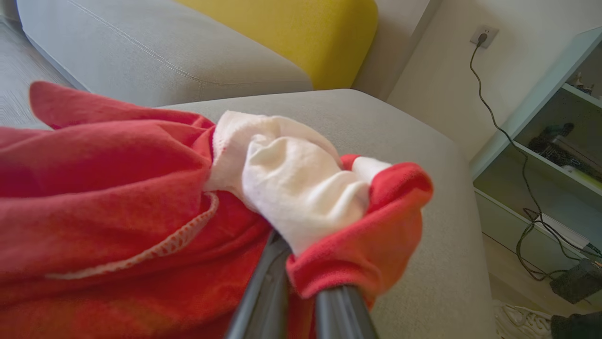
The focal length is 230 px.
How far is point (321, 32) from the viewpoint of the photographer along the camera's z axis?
0.754 metres

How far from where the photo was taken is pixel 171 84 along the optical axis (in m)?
0.450

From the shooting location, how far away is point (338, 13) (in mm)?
722

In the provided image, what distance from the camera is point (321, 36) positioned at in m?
0.757

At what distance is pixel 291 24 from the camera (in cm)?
79.8

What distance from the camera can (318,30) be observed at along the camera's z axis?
2.486 ft

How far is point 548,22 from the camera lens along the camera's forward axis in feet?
2.465

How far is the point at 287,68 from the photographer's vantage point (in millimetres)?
647
